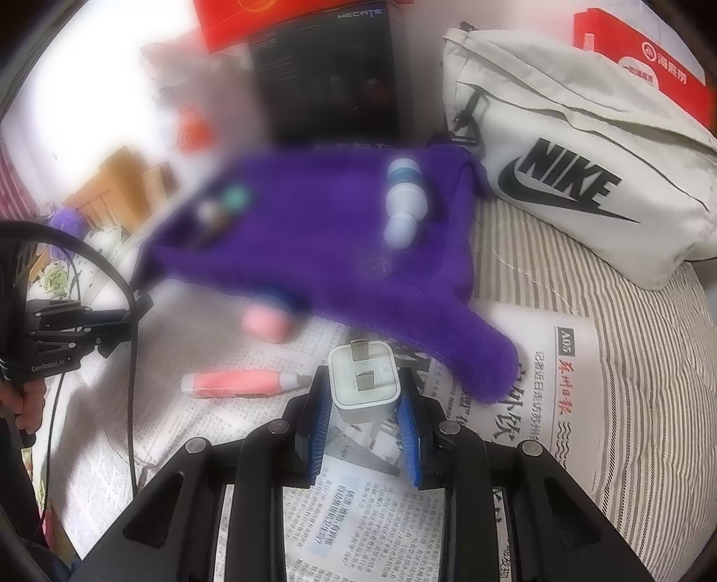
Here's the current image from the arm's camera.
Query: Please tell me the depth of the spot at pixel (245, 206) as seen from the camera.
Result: 30.3 cm
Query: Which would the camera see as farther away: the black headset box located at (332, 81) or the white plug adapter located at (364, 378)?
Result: The black headset box
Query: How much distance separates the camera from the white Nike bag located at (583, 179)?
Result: 15.8 cm
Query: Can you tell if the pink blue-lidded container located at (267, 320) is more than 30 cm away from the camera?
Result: No
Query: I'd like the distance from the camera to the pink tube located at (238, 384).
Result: 15.3 cm
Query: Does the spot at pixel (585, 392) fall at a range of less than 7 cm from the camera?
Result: No
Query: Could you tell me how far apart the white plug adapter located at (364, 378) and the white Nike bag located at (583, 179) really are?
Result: 23.2 cm
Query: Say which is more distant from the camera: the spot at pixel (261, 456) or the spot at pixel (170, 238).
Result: The spot at pixel (170, 238)
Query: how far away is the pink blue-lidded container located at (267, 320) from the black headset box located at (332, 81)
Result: 32.4 cm
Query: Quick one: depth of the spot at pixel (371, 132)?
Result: 32.7 cm
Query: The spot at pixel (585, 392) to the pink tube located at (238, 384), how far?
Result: 21.4 cm
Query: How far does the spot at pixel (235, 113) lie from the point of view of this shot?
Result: 30.8 cm
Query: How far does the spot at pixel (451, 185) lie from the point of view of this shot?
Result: 24.7 cm
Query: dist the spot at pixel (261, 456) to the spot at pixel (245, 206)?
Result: 31.4 cm
